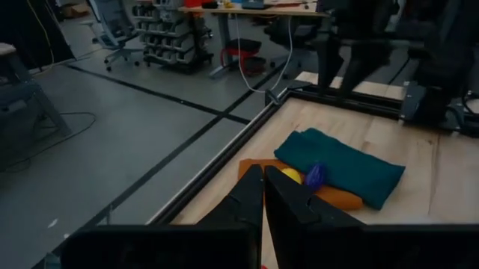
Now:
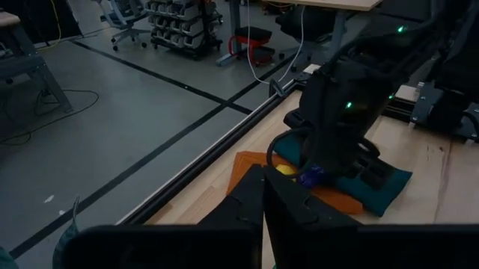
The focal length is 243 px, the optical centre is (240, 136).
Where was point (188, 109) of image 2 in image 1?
[186, 123]
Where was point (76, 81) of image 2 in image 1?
[72, 104]
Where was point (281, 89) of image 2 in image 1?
[276, 97]
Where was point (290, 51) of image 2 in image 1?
[281, 60]
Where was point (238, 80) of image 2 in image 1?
[232, 91]
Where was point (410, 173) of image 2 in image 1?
[403, 167]
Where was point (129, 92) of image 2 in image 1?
[126, 110]
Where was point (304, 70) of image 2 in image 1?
[297, 78]
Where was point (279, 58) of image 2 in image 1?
[270, 67]
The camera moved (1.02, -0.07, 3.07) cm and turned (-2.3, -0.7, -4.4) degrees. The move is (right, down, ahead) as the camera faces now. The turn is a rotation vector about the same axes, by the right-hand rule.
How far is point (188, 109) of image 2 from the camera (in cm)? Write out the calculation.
Match in image 1: (186, 123)
Lens distortion: small
With the camera's turn undone = (186, 123) rotated by (2.3, 0.7, 4.4) degrees = (190, 109)
Parallax in x = 190 - 188 = 2 px, too small to triangulate
Depth: about 226.3 cm
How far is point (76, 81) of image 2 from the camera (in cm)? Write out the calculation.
Match in image 1: (72, 104)
Lens distortion: small
With the camera's turn undone = (72, 104) rotated by (2.3, 0.7, 4.4) degrees = (78, 82)
Parallax in x = 78 - 76 = 2 px, too small to triangulate
Depth: about 283.6 cm
